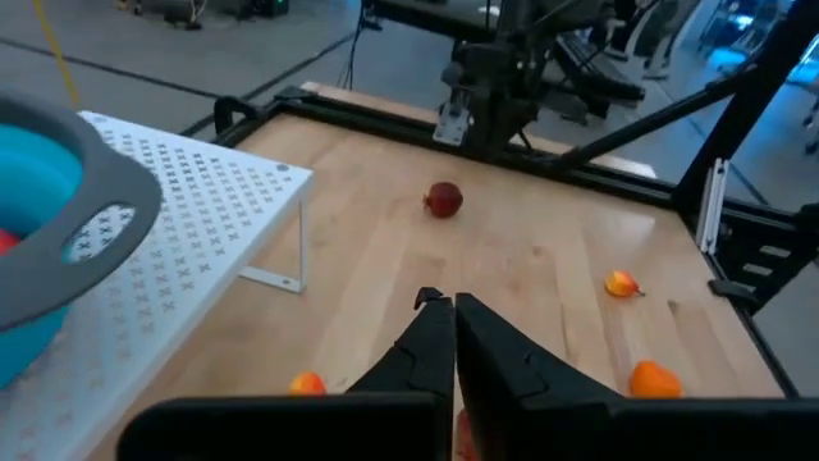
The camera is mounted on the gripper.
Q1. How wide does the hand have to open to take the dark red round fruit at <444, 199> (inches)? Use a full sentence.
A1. The dark red round fruit at <444, 199> is approximately 1.9 in in width.

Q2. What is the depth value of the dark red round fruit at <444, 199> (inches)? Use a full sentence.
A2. The photo places the dark red round fruit at <444, 199> at a depth of 21.7 in.

